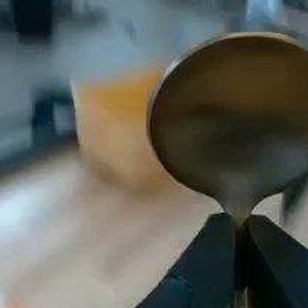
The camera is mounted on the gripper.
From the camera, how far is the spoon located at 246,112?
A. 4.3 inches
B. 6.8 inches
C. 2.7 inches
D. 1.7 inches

A

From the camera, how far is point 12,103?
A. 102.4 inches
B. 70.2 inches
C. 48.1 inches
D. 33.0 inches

A

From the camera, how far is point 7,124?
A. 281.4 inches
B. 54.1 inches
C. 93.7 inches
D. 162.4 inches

C

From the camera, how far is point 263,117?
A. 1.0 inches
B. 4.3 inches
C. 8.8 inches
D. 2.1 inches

B

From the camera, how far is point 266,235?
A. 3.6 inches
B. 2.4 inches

A

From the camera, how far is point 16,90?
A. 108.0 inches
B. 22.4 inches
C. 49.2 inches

A

